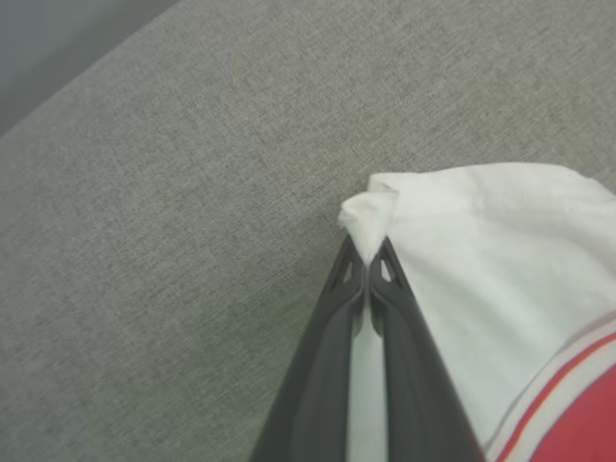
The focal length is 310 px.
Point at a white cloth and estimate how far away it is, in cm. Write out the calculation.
Position in the image: (530, 255)
Edges: (410, 173), (569, 341)
Size in the image = √((569 − 410)² + (341 − 173)²) = 231 px
Real size ≈ 8.7 cm
Distance = focal length × real size ÷ size in the image = 310 × 8.7 ÷ 231 = 11.7 cm
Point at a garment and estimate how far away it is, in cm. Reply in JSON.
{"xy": [556, 299], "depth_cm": 11.2}
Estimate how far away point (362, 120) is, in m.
0.123
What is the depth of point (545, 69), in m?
0.125
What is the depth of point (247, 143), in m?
0.122
